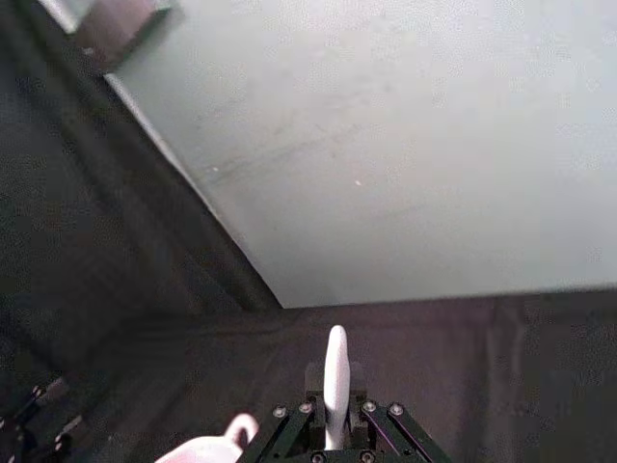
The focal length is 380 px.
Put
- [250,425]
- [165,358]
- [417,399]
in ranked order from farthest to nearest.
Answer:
1. [165,358]
2. [417,399]
3. [250,425]

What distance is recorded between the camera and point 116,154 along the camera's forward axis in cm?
87.8

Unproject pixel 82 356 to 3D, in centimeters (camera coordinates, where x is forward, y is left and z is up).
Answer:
(87.2, 52.3, -28.8)

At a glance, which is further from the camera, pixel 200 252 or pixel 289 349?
pixel 200 252

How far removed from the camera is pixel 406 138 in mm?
653

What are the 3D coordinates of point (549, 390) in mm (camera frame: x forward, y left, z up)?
(283, -182, -119)

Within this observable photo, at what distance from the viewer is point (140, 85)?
843 millimetres

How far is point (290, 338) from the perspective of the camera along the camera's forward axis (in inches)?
19.73

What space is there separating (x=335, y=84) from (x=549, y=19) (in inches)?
12.32

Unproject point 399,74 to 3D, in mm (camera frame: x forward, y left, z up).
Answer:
(595, -144, 248)

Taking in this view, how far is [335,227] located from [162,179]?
17.03 inches

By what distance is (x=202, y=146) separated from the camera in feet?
2.871

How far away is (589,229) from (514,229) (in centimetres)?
10.9

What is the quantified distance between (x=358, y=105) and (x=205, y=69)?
317mm

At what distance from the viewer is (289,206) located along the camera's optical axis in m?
0.872

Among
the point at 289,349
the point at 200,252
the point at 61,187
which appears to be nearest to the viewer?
the point at 289,349

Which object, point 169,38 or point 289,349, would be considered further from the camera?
point 169,38

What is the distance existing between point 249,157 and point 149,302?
45.5 centimetres

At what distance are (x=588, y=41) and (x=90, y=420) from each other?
902 millimetres

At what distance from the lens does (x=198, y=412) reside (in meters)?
0.480

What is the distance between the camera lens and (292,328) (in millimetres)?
514

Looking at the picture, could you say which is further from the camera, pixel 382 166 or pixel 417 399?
pixel 382 166

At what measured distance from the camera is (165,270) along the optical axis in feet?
3.176
